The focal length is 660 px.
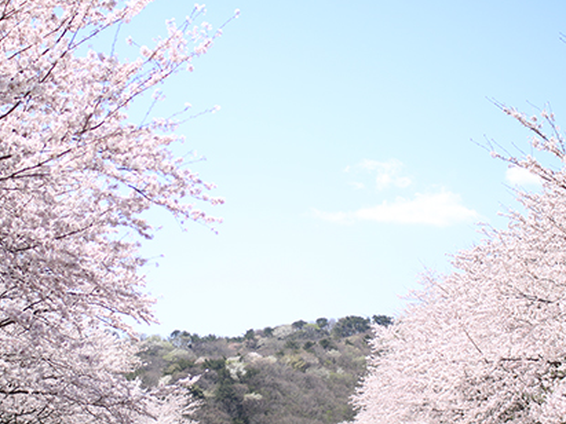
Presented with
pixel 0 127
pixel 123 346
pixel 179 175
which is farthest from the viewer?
pixel 123 346

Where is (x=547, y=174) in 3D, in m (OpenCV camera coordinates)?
(4.17, -0.60, 10.63)

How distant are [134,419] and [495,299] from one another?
8627 millimetres

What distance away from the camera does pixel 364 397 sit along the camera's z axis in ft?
141

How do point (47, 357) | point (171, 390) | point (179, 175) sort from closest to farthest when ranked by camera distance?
point (179, 175) < point (47, 357) < point (171, 390)

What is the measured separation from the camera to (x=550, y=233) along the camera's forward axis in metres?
12.3

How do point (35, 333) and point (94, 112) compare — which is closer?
point (94, 112)

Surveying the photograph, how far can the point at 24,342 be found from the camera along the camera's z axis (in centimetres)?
1226

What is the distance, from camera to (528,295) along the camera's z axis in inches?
543

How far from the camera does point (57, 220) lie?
7.80 metres

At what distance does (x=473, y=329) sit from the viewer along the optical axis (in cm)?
1833

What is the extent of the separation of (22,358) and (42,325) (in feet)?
14.6

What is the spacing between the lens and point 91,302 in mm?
9936

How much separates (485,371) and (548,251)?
13.0ft

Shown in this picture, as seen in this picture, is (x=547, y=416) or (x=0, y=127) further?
(x=547, y=416)

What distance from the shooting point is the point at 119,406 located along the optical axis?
533 inches

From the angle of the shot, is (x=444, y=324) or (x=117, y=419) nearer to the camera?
(x=117, y=419)

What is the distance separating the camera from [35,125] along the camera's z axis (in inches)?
302

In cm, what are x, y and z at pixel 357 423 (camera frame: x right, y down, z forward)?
(524, 1495, 4651)

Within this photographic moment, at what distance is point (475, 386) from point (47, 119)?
43.1 ft

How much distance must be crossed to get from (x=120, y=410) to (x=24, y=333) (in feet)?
10.0

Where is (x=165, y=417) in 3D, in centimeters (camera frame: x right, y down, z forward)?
(-828, 1455, 4587)

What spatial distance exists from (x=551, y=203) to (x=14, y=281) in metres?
9.38
